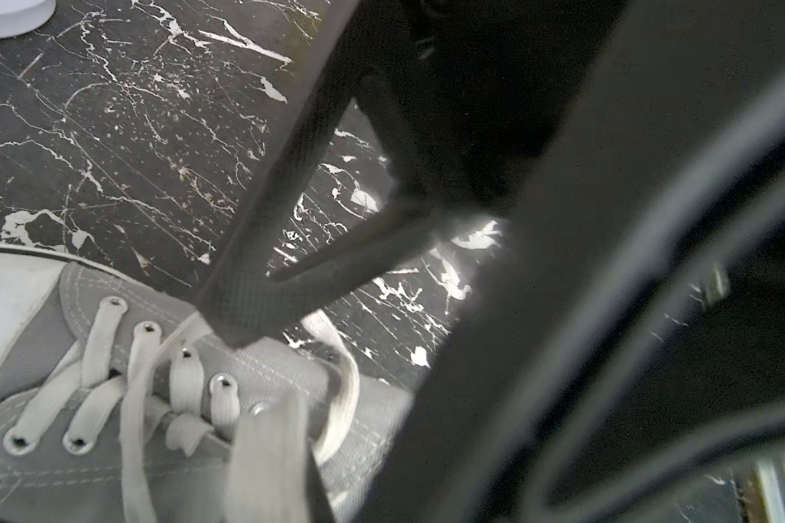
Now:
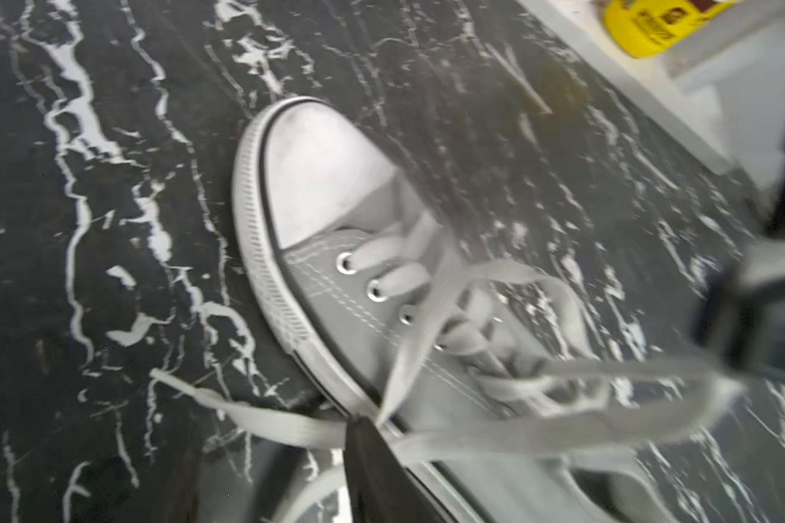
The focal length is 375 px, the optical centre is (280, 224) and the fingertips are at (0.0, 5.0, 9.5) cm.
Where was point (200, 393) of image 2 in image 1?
out of view
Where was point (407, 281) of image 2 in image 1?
[98, 411]
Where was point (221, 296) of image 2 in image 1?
out of view
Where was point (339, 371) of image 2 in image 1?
out of view
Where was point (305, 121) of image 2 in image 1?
out of view
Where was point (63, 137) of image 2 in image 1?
out of view
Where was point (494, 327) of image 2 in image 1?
[212, 396]
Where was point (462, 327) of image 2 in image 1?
[173, 422]
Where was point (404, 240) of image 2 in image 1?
[80, 363]
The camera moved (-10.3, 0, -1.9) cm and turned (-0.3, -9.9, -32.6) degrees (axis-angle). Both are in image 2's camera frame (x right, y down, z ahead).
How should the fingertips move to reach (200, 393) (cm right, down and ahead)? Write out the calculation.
Match in image 1: out of view, so can't triangulate
Depth by eye ≈ 14.1 cm
Right of the camera ≈ -3.0 cm
Down from the camera ≈ 6.0 cm
Offset = (right, down, depth) − fingertips = (-3.0, 6.0, 14.1) − (0.0, 5.0, 9.5) = (-3.0, 1.0, 4.6) cm
Between the fingers? no
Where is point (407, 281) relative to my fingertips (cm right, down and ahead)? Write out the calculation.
Match in image 1: (98, 411)
Lens distortion: small
With the camera's turn undone = (98, 411) rotated by (0.3, 9.9, 32.6) degrees = (106, 294)
Shift in x = 106 − 407 = -301 px
Pixels from centre = 106 − 280 = -174 px
Depth = (focal length × move right − pixels from centre × move ahead) ÷ shift = (375 × (-10.3) − (-174) × (-1.9)) ÷ (-301) = (-3862.5 − 330.6) ÷ (-301) = -4193.1 ÷ (-301) = 13.9 cm
Right of the camera = (x − centre x) × depth ÷ focal length = (407 − 280) × 13.9 ÷ 375 = 4.7 cm
Down from the camera = (y − centre y) × depth ÷ focal length = (281 − 224) × 13.9 ÷ 375 = 2.1 cm
Offset = (right, down, depth) − fingertips = (4.7, 2.1, 13.9) − (0.0, 5.0, 9.5) = (4.7, -2.9, 4.4) cm
Between the fingers? no
